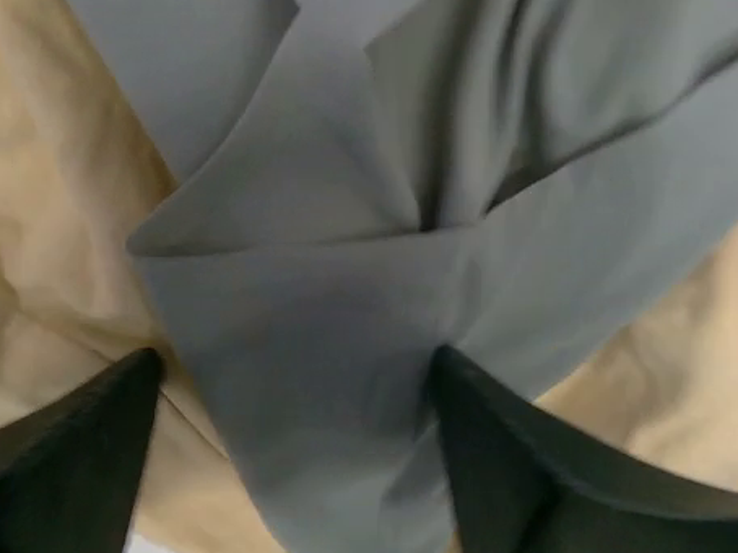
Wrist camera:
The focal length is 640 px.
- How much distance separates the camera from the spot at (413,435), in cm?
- 14.6 centimetres.
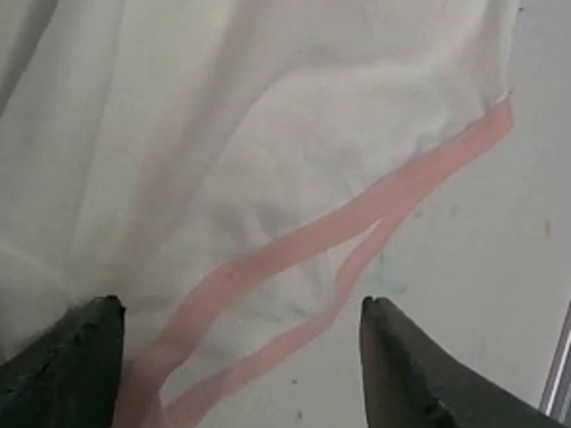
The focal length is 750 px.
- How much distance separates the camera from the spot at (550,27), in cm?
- 30.6 centimetres.
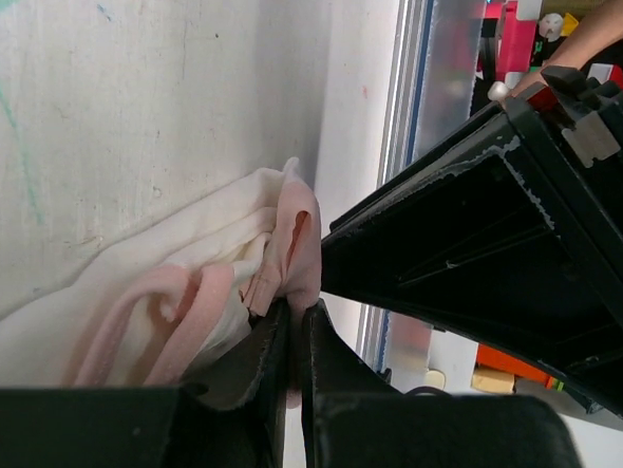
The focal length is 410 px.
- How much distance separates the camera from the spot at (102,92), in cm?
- 7.6 centimetres.
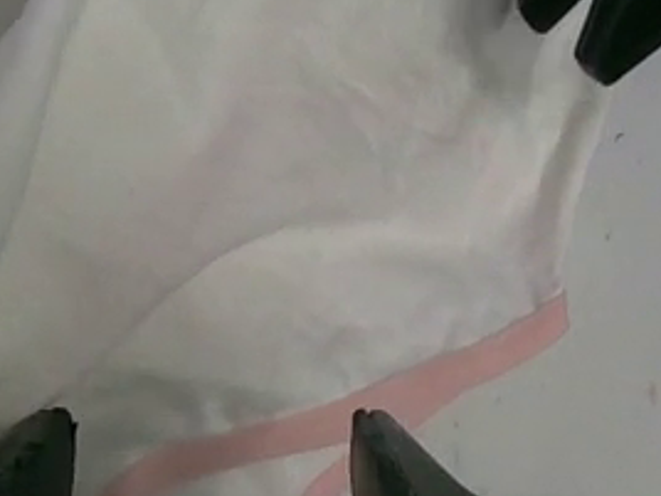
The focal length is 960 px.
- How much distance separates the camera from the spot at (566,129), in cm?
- 27.6 centimetres.
